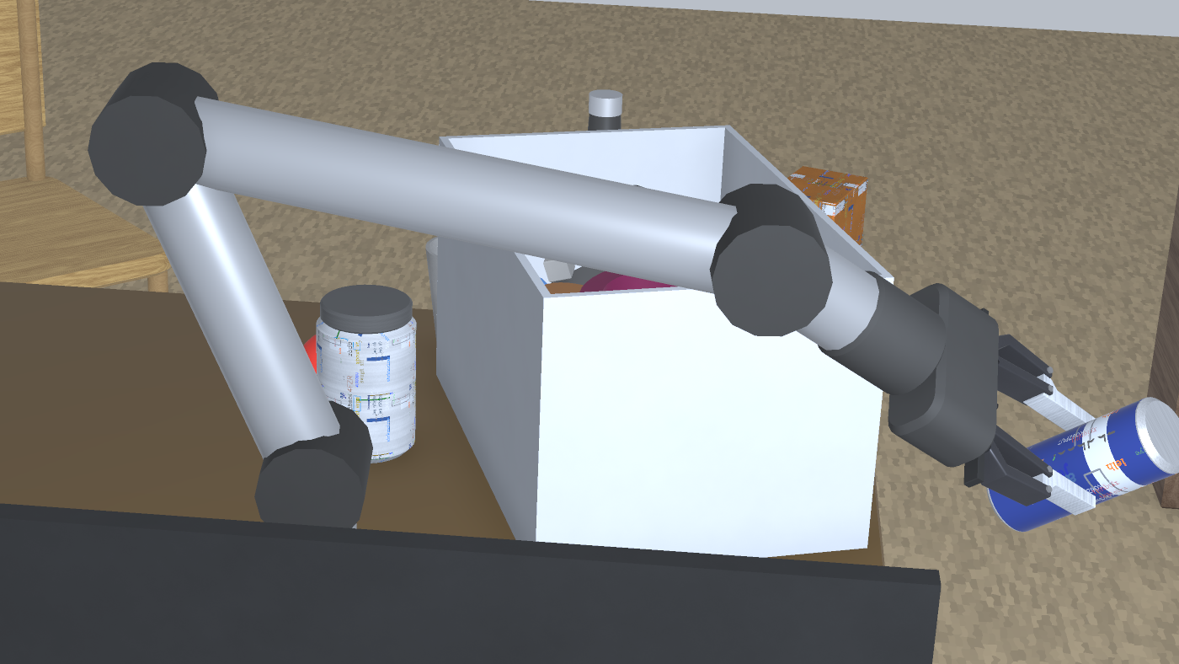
How far is the jar @ (370, 361) from where the picture was taken (m)? A rough figure will do. Leave out the unit.

1.7

How far away from the viewer does point (916, 177) sit (m)? A rough figure will do. Leave out the unit.

4.9

which of point (341, 401) and the can @ (1102, 459) does the camera see from farther away

point (341, 401)

When you look at this photo, can you tell me which of the two, point (906, 203) or point (306, 478), is positioned farther away from the camera that took it?

point (906, 203)

